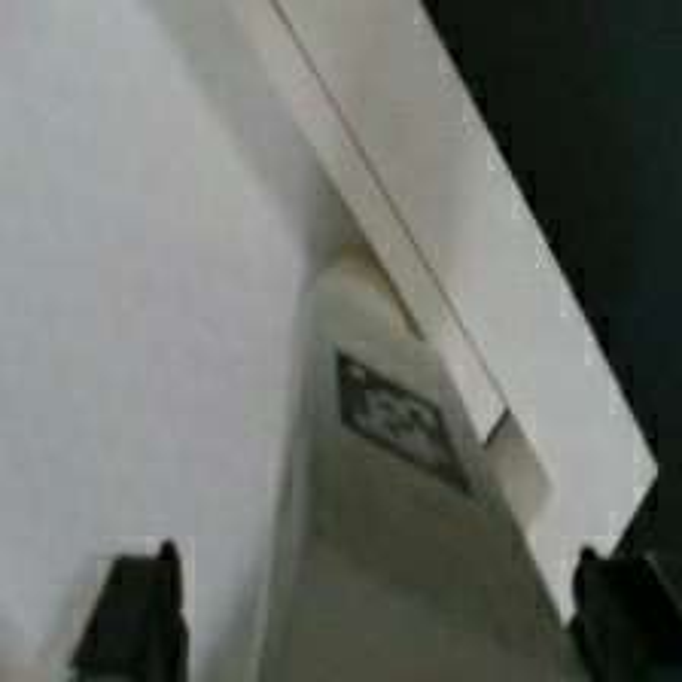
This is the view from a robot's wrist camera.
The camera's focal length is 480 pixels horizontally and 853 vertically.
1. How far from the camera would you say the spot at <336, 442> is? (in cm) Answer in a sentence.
The spot at <336, 442> sits about 7.3 cm away.
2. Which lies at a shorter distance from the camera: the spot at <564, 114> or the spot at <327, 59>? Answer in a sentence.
That would be the spot at <327, 59>.
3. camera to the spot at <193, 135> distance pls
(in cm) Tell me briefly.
Close to 12.9 cm.
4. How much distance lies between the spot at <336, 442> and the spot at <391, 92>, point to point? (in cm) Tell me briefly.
About 5.1 cm apart.
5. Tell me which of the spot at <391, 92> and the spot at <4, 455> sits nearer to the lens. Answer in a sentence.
Pretty sure it's the spot at <391, 92>.
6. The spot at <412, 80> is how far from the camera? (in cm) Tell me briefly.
Looks like 10.4 cm.
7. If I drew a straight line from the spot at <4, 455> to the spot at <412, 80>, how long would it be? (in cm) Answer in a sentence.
My estimate is 13.0 cm.
